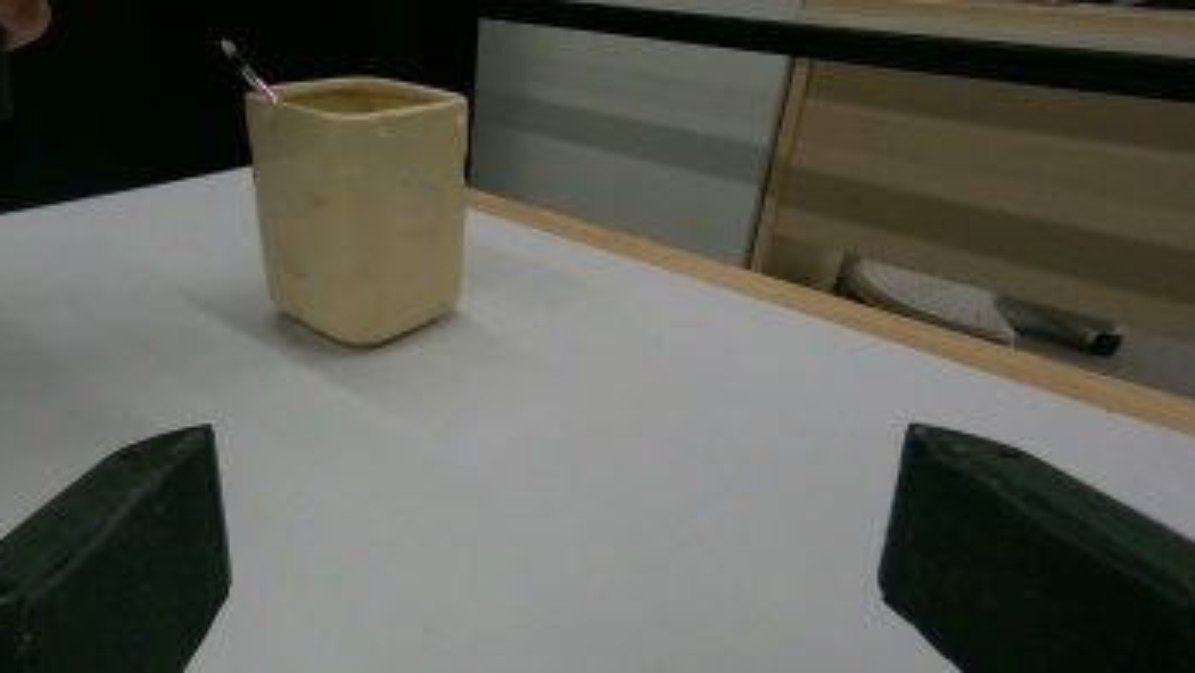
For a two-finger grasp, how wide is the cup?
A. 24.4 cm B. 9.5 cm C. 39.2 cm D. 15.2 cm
B
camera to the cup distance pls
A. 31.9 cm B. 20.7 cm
A
